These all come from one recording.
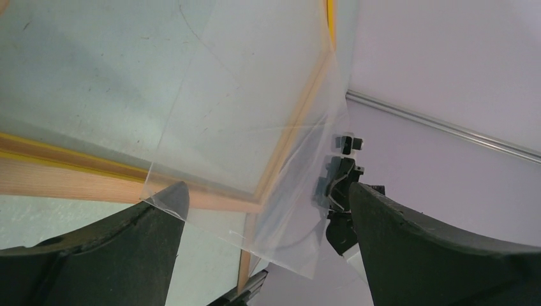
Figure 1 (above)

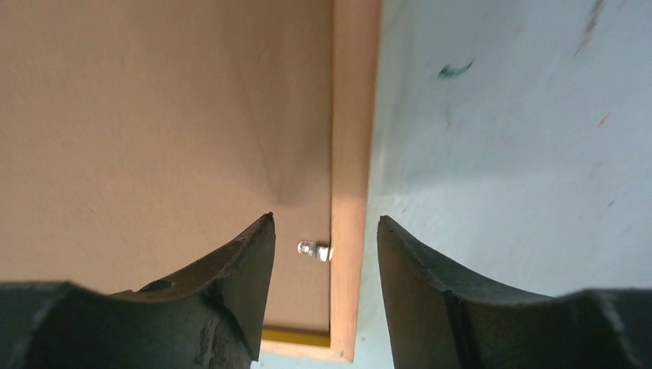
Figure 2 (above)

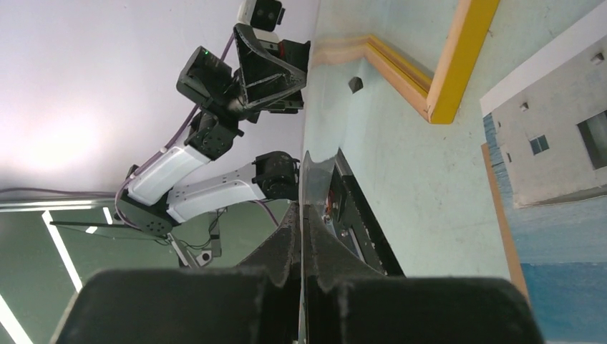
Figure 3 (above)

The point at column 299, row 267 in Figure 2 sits 19.2 centimeters from the camera.
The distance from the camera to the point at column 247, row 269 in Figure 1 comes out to 64.3 centimeters.
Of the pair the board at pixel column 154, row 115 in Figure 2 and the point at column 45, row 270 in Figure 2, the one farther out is the point at column 45, row 270 in Figure 2.
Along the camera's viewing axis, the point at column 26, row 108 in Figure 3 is 76.5 centimeters out.
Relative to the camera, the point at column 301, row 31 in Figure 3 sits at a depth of 76.9 centimeters.
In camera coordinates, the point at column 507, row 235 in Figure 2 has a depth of 16.5 centimeters.
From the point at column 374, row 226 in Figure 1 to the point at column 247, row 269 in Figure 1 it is 59.3 centimeters.
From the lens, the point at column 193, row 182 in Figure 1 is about 25.6 centimeters away.
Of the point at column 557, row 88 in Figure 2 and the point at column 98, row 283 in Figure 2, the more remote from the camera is the point at column 98, row 283 in Figure 2.
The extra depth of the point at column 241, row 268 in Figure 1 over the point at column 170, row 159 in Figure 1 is 37.1 centimeters.
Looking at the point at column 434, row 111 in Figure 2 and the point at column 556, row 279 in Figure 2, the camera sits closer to the point at column 434, row 111 in Figure 2.
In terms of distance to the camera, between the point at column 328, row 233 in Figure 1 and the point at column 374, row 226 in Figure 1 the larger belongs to the point at column 328, row 233 in Figure 1.
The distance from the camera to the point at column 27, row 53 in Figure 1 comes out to 11.2 centimeters.
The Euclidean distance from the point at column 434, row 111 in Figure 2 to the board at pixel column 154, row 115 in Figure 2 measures 12.5 centimeters.
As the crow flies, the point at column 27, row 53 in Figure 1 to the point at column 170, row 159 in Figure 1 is 11.9 centimeters.
